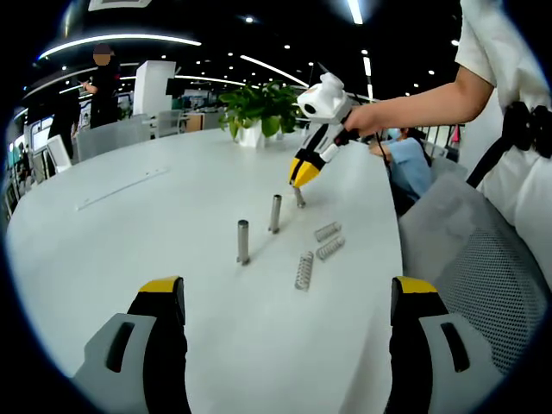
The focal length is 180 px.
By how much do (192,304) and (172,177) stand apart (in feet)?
1.190

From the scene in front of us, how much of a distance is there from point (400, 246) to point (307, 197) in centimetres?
22.4

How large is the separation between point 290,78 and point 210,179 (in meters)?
6.415

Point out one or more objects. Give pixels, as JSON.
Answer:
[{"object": "grey mesh chair", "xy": [469, 250]}]

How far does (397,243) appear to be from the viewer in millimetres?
279

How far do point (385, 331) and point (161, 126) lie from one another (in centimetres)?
332.7

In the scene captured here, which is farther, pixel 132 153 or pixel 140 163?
pixel 132 153

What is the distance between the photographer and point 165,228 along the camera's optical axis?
239mm

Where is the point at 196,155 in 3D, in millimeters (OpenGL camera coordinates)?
(-307, 166, -582)

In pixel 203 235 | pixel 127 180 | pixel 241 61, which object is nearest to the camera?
pixel 203 235

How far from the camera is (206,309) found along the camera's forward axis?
0.486ft

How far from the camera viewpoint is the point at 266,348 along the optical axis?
0.122 meters

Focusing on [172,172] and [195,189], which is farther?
[172,172]

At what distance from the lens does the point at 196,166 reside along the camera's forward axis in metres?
0.490

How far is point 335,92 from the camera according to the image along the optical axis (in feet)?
0.809

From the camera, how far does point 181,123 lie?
2.737 m

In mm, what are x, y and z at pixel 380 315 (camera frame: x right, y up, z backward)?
(112, -129, -156)

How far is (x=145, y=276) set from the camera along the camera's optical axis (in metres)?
0.158
